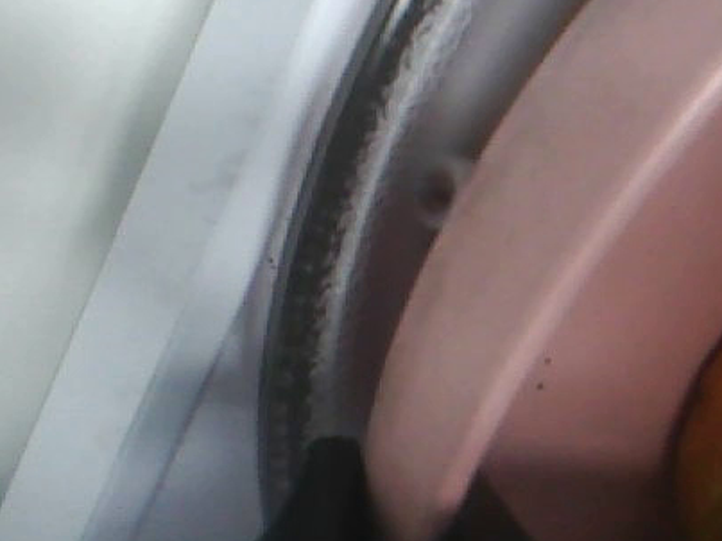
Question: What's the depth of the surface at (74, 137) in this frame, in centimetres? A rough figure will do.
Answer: Close to 15 centimetres.

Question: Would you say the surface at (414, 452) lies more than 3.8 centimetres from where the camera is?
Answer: yep

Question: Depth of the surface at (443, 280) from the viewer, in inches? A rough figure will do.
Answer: Depth: 4 inches.

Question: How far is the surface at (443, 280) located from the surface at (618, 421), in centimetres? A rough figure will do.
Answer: About 6 centimetres.

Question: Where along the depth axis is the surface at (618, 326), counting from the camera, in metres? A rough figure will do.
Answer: 0.13 metres.

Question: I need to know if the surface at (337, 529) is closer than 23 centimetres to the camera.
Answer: yep

